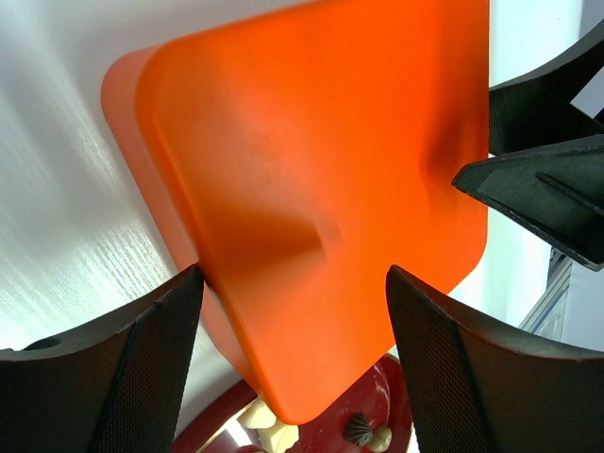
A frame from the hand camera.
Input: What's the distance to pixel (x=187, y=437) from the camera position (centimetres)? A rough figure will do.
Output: 22 cm
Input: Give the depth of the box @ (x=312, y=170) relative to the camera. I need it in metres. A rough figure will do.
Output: 0.15 m
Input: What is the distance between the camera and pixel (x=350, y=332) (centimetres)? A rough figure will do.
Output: 19 cm
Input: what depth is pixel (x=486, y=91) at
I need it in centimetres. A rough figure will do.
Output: 21 cm
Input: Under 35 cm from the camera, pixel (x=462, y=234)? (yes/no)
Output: yes
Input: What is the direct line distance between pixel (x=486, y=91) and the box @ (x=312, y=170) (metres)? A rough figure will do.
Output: 0.13 m
